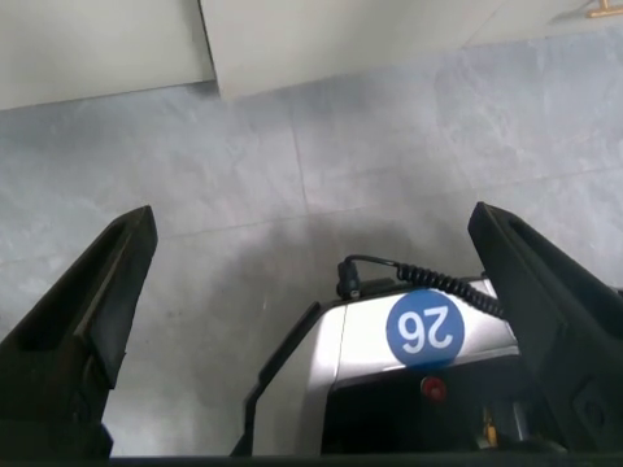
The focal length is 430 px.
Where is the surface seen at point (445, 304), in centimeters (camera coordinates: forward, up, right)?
(52.8, -8.7, 16.5)

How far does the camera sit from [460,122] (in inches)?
28.54

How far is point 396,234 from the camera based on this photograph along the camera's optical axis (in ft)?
2.40

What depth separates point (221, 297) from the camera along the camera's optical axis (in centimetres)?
69.2

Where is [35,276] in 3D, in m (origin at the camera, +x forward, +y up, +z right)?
(0.646, -0.070, -0.442)

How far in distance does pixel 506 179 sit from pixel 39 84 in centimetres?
74.1

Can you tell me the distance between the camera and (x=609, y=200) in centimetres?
79.6

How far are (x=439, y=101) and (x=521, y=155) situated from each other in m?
0.17

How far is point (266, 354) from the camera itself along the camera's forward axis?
0.71 meters

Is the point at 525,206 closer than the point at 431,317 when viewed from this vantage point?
No

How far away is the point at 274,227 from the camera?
694 millimetres

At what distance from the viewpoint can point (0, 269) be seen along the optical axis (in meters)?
0.64

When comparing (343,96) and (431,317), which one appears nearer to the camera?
(431,317)

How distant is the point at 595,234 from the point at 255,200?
625 mm

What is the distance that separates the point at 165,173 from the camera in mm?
657

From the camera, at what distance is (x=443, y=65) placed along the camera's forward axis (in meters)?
0.72

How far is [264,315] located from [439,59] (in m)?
0.53

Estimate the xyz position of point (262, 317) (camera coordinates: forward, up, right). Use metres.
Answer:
(0.708, -0.141, -0.082)

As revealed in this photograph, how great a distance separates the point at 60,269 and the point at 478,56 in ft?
2.56

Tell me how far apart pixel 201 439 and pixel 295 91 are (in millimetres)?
598

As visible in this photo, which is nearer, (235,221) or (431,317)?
(431,317)
